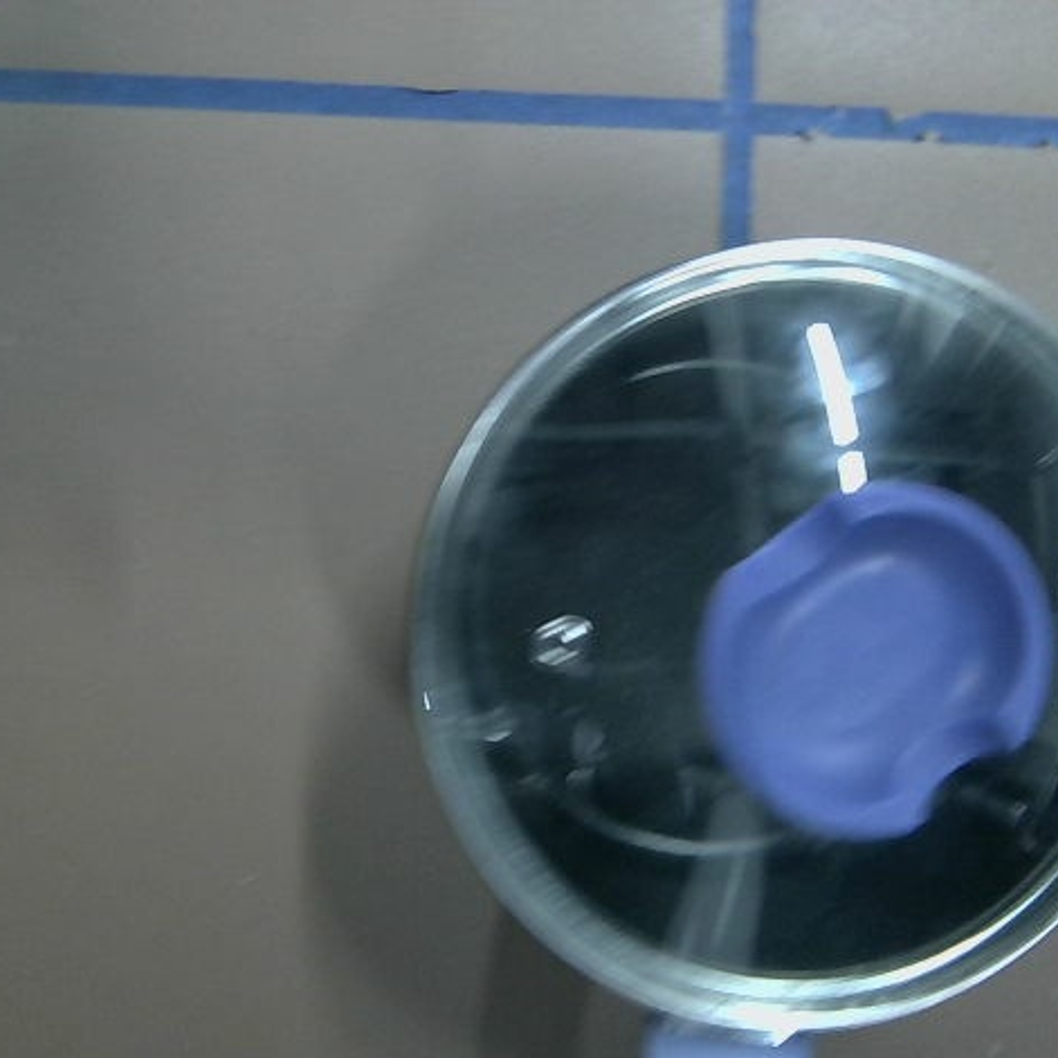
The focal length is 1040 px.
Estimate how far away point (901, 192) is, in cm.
33.0
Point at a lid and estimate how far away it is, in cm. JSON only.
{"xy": [800, 630], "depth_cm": 19.7}
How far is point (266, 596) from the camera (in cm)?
31.9
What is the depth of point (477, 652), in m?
0.243
